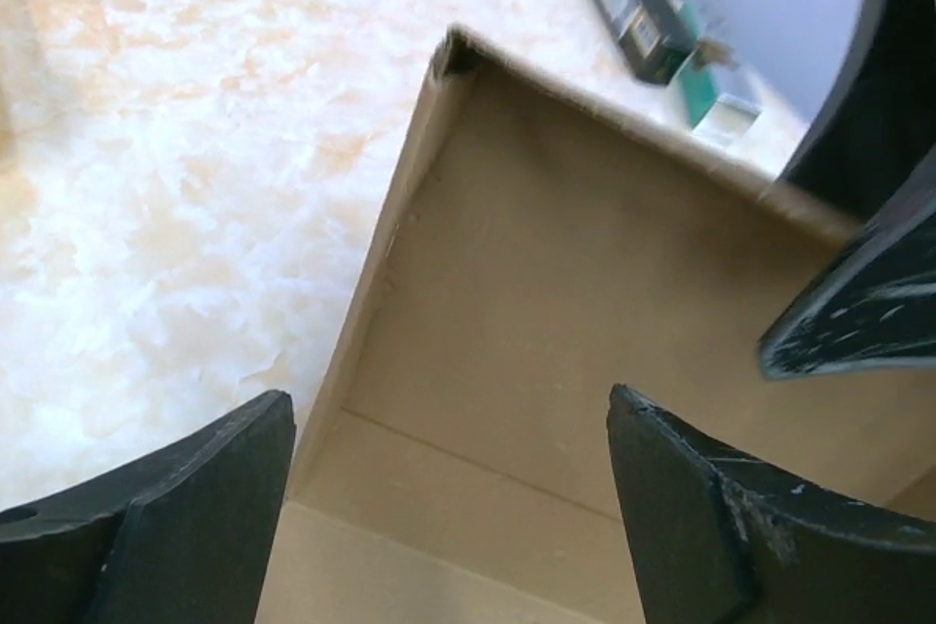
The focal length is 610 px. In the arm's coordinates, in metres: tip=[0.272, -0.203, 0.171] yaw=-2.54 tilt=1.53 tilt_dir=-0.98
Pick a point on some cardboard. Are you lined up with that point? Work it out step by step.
Cardboard: at (566, 252)
Going straight down, the gripper lands at: (341, 573)
Error right in the image ≈ 0.049 m
Error up in the image ≈ 0.080 m
Image right, in the arm's axes = (cos(yaw), sin(yaw)) = (cos(-2.54), sin(-2.54)) = (-0.824, -0.566)
Image up, in the arm's axes = (-sin(yaw), cos(yaw)) = (0.566, -0.824)
Move = error right × image right + error up × image up = 0.049 × (-0.824, -0.566) + 0.080 × (0.566, -0.824) = (0.005, -0.094) m
New position = tip + move = (0.272, -0.203) + (0.005, -0.094) = (0.277, -0.297) m
Distance to move = √(0.005² + (-0.094)²) = 0.094 m
Lined up (within 0.02 m)? 0.094 ≥ 0.02, so no
